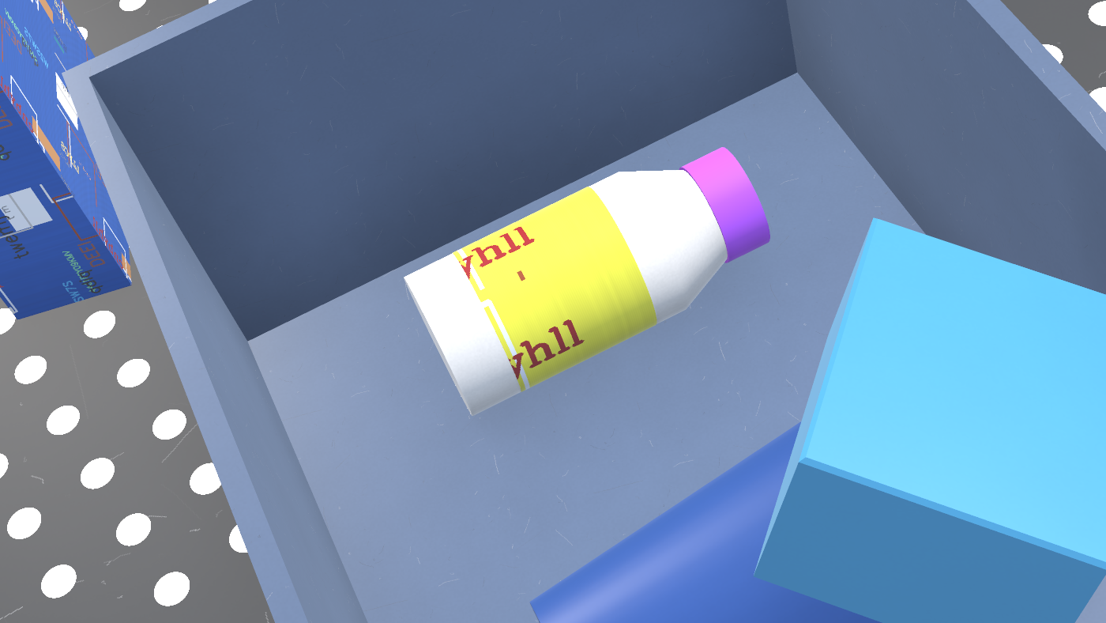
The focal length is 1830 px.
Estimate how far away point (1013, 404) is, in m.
0.351
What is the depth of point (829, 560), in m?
0.351
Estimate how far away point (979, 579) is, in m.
0.341
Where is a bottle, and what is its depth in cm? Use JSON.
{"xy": [584, 273], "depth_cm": 49.1}
